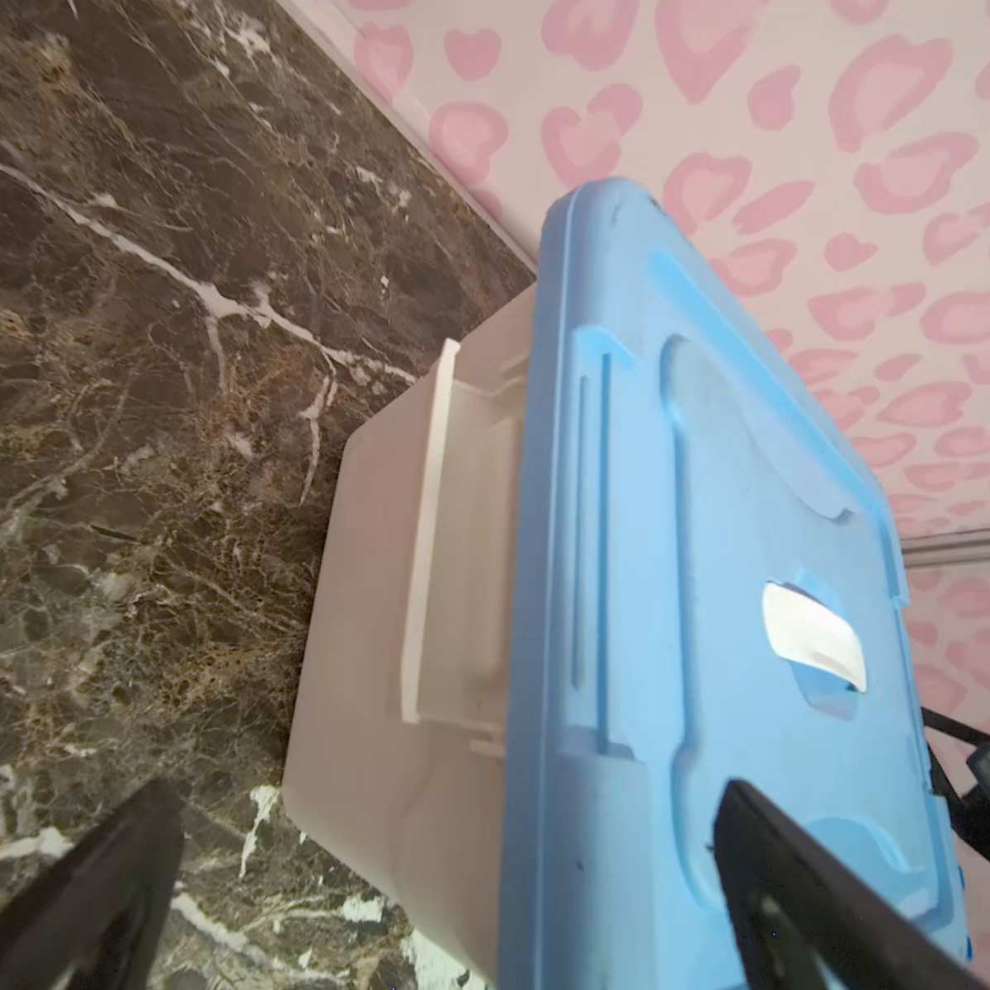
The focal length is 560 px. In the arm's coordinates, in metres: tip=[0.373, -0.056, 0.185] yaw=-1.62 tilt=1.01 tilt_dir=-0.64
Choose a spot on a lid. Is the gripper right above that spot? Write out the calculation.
Lid: pixel (699, 514)
Going straight down, the gripper lands at: (141, 745)
Offset right in the picture ~ 0.105 m
Offset up in the picture ~ 0.067 m
Picture right, in the arm's axes = (cos(yaw), sin(yaw)) = (cos(-1.62), sin(-1.62)) = (-0.049, -0.999)
Picture up, in the arm's axes = (-sin(yaw), cos(yaw)) = (0.999, -0.049)
Move = offset right * picture right + offset up * picture up = 0.105 * (-0.049, -0.999) + 0.067 * (0.999, -0.049) = (0.062, -0.108) m
Goal = tip + move = (0.373, -0.056) + (0.062, -0.108) = (0.435, -0.164) m
Distance to move = sqrt(0.062**2 + (-0.108)**2) = 0.125 m
Lined up (within 0.02 m)? 0.125 >= 0.02, so no
